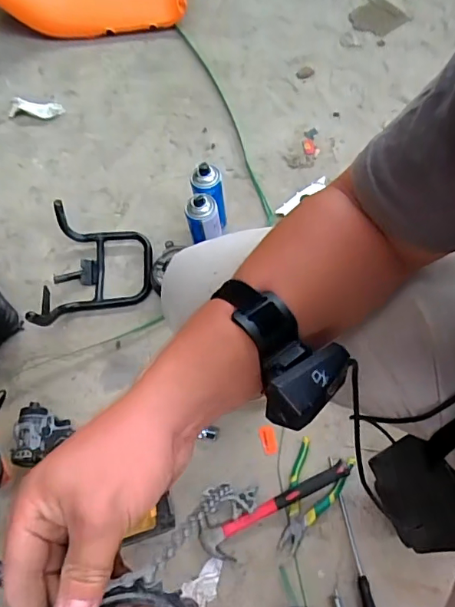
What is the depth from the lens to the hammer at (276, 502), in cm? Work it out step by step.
Opposite edges: (204, 546), (350, 469)
Physical span across the view ≈ 28.5 cm
Span in the image = √((350 - 204)² + (546 - 469)²) = 165 px
Focal length ≈ 470 px
Distance = focal length · physical span / span in the image = 470 · 28.5 / 165 = 81.2 cm
